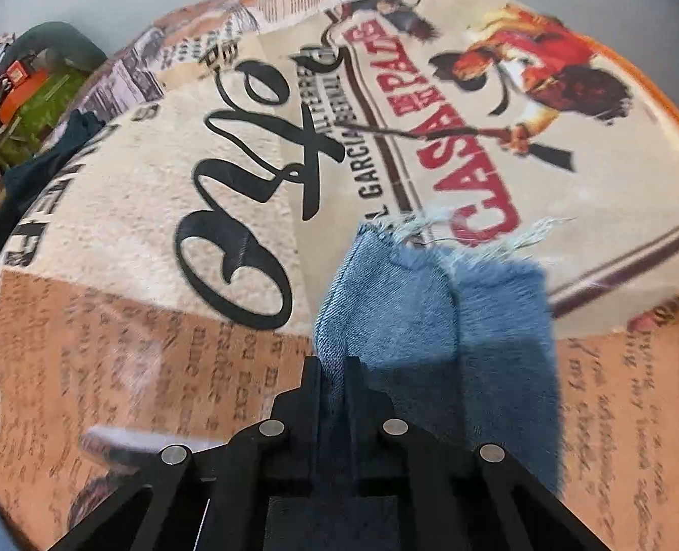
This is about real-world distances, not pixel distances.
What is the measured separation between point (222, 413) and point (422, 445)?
0.082 metres

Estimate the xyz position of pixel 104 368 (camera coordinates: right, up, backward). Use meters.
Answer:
(-0.100, -0.038, -0.101)

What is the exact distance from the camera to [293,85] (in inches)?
7.22

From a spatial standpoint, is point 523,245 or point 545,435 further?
point 523,245

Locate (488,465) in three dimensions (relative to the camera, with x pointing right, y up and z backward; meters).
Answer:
(0.036, -0.044, -0.057)

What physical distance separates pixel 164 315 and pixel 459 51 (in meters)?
0.271

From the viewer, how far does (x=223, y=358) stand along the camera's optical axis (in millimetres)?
118

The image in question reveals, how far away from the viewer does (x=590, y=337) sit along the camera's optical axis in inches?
3.93

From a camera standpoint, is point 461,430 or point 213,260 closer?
point 461,430

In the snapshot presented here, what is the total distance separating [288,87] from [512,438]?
230 millimetres

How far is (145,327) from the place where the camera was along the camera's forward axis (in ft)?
0.366

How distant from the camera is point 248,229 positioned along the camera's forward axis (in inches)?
5.44

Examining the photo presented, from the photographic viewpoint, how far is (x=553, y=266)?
11.9cm

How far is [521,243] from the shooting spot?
0.426 feet

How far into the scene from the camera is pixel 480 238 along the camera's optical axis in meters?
0.139

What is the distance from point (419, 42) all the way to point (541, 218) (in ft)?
0.628
